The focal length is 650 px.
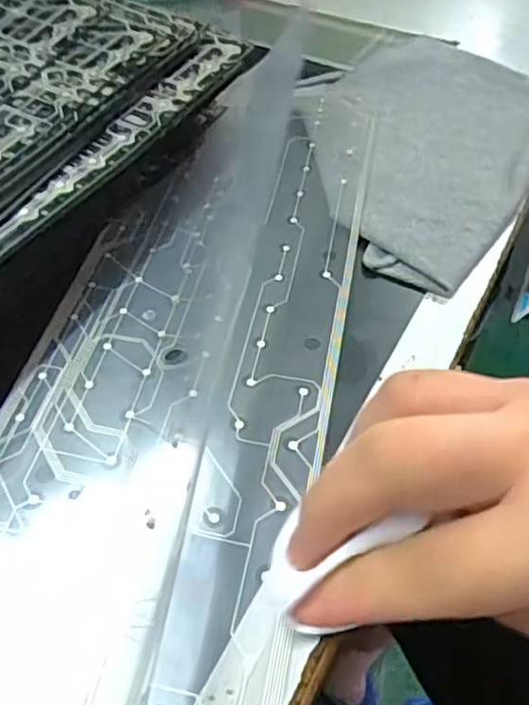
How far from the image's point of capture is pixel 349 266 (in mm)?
278

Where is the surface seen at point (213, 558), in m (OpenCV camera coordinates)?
(-0.015, 0.061, 0.195)

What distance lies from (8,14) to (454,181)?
222 millimetres

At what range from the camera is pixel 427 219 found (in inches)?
11.65

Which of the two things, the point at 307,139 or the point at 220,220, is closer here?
the point at 220,220

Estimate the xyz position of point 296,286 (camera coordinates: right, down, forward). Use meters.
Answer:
(0.013, -0.027, 0.270)

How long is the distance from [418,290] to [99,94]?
0.507 ft

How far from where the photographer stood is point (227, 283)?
0.27m

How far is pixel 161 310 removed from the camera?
257mm

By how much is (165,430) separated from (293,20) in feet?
1.11

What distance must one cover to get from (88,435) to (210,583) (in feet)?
0.21

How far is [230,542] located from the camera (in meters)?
0.20

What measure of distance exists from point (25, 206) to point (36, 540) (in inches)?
4.52

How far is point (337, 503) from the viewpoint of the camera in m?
0.17

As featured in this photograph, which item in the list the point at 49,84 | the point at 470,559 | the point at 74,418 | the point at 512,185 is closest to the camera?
the point at 470,559

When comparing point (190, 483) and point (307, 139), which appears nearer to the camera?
point (190, 483)

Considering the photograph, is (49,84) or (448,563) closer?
(448,563)

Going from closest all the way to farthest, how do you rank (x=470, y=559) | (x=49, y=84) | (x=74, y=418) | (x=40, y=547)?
(x=470, y=559) < (x=40, y=547) < (x=74, y=418) < (x=49, y=84)

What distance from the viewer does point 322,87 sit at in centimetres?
36.6

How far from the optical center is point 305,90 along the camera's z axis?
1.193 feet

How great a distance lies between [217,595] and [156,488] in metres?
0.04

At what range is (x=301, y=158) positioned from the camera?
0.32 metres

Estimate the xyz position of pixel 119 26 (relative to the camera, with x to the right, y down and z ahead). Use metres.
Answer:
(-0.068, -0.152, 0.301)
